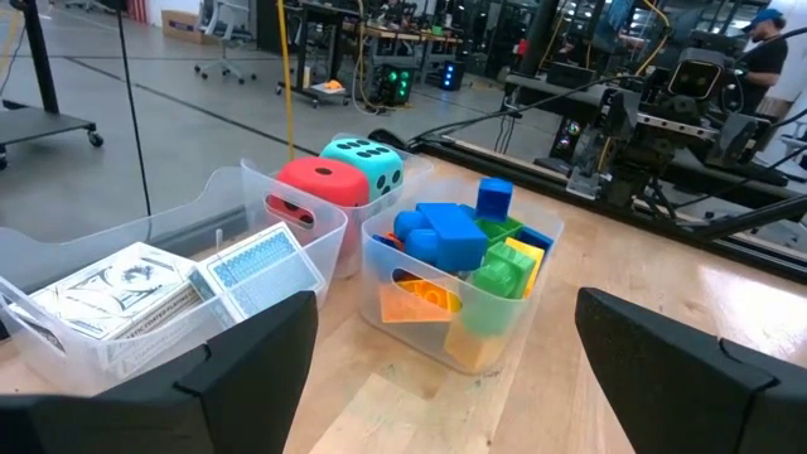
### Does the small blue plastic block at x=494, y=196 lie closer to the camera than the bin at x=85, y=365, or farther from it?
farther

### left or right: which way must the yellow block at x=527, y=250 shift to be centred horizontally in the frame?
left

### Where is the small blue plastic block at x=494, y=196 relative to the bin at x=85, y=365 in the image, left or right?
right

